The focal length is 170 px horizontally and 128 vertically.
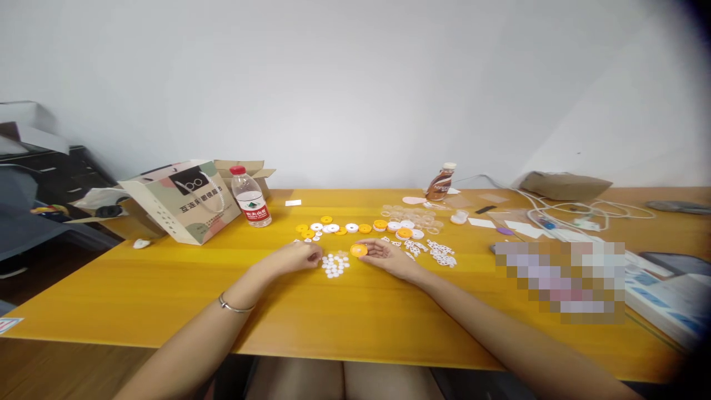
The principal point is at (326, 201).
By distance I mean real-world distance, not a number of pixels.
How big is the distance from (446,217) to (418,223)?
0.353ft

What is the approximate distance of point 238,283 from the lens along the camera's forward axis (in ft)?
0.90

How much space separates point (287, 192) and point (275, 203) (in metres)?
0.10

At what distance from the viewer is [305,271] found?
1.183ft

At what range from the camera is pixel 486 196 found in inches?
24.38

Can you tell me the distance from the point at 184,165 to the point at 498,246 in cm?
79.3

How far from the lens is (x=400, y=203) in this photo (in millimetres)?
615

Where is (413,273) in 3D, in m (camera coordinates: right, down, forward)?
(0.141, 0.156, 0.284)

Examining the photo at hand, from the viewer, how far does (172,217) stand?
38.3cm

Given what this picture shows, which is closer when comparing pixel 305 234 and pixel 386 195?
pixel 305 234

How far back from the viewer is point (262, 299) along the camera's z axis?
0.31 m

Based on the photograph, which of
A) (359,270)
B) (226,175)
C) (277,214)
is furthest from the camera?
(277,214)

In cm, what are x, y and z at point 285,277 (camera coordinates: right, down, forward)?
(-8.2, 20.5, 35.1)

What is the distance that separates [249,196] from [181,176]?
14.4cm

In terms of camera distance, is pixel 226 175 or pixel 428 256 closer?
pixel 428 256

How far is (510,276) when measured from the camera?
0.34m

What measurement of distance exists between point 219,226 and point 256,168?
28.2 centimetres

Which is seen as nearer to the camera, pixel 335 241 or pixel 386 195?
pixel 335 241

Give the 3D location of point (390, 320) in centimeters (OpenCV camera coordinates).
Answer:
(9.7, 24.0, 26.5)

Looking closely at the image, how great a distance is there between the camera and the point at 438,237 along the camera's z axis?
43.4 centimetres

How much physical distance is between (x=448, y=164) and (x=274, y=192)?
616 millimetres

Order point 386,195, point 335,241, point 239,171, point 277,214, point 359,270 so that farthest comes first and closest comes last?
point 386,195, point 277,214, point 335,241, point 239,171, point 359,270

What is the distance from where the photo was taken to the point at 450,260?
0.36 meters
